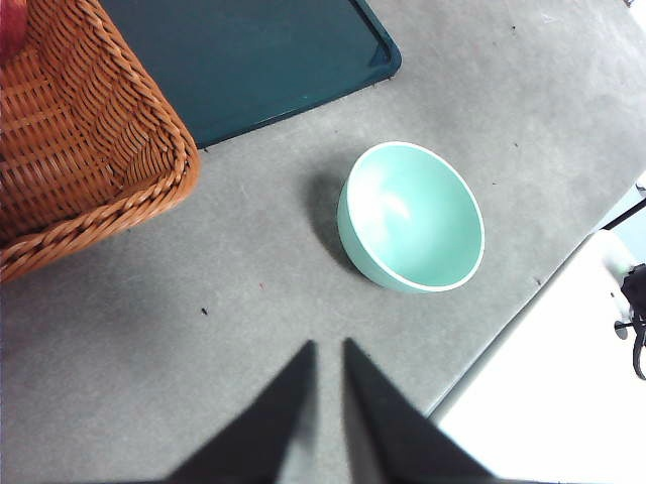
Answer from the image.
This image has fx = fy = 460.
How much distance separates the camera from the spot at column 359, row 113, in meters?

0.426 meters.

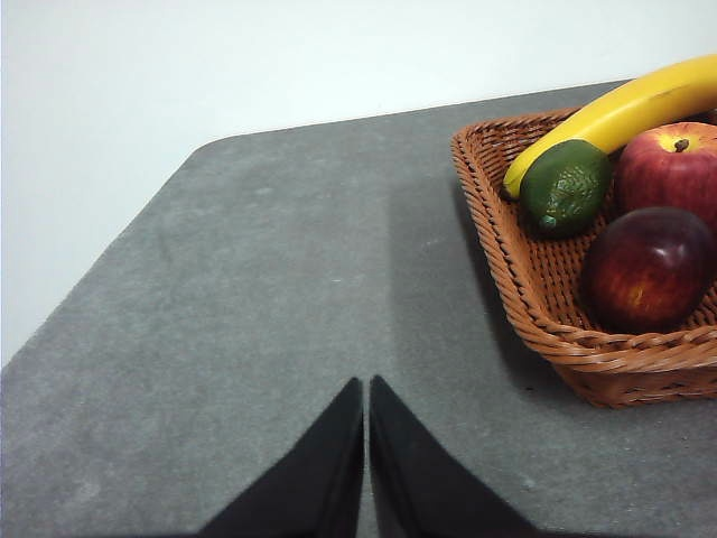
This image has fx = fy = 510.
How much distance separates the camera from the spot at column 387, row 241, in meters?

0.410 meters.

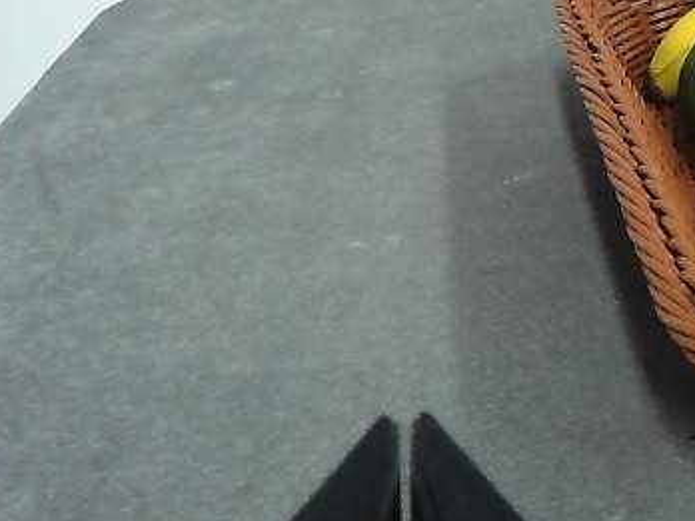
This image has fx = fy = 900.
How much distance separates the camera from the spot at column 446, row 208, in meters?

0.384 meters.

